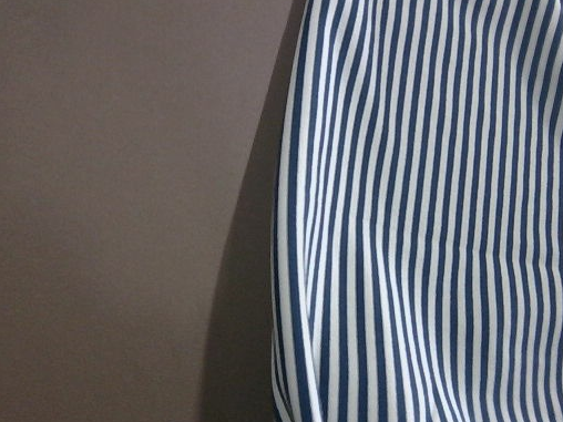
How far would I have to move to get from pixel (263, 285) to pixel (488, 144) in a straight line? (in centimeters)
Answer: 11.6
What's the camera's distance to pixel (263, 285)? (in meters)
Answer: 0.183
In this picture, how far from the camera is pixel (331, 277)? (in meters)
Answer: 0.183
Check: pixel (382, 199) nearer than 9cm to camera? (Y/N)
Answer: N.
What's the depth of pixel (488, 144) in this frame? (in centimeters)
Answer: 22.1
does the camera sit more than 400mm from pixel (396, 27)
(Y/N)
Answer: N.
